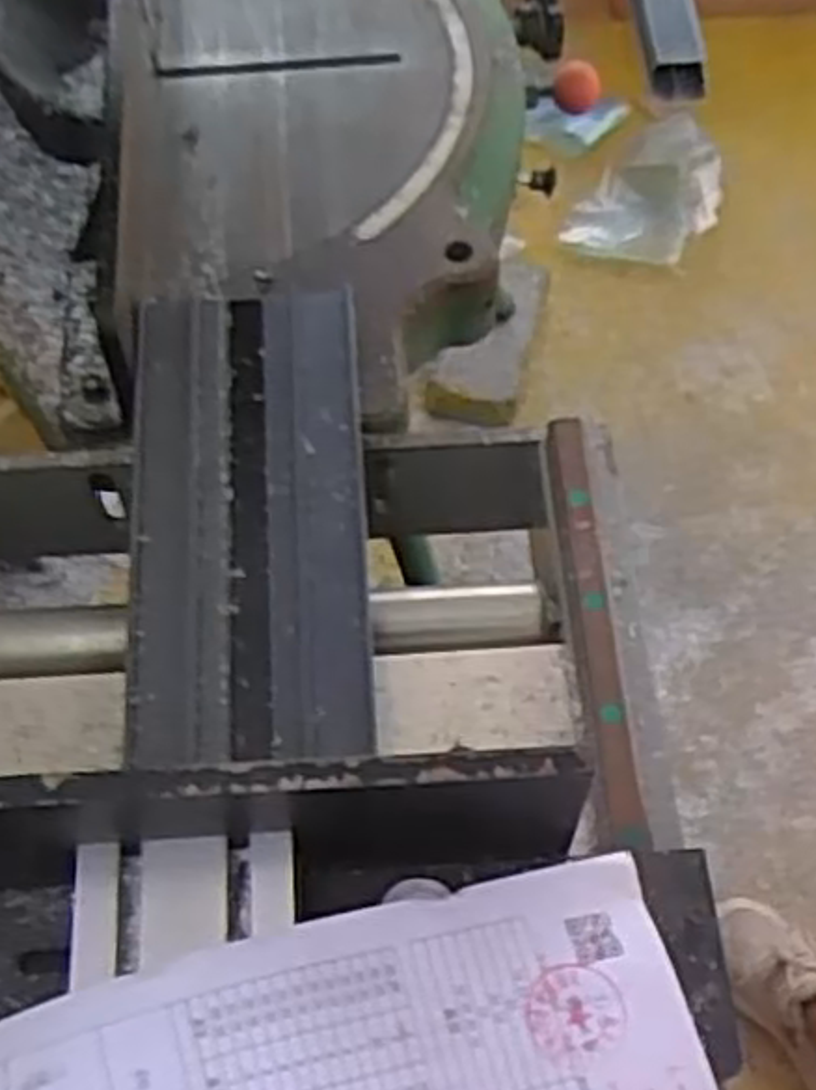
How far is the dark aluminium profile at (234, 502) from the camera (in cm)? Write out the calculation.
Edges: (231, 299), (252, 765)
Physical size ≈ 22.4 cm
Size in pixels = sqrt((252 - 231)^2 + (765 - 299)^2) = 466 px
Focal length ≈ 1280 px
Distance from the camera = focal length * physical size / size in pixels = 1280 * 22.4 / 466 = 61.5 cm
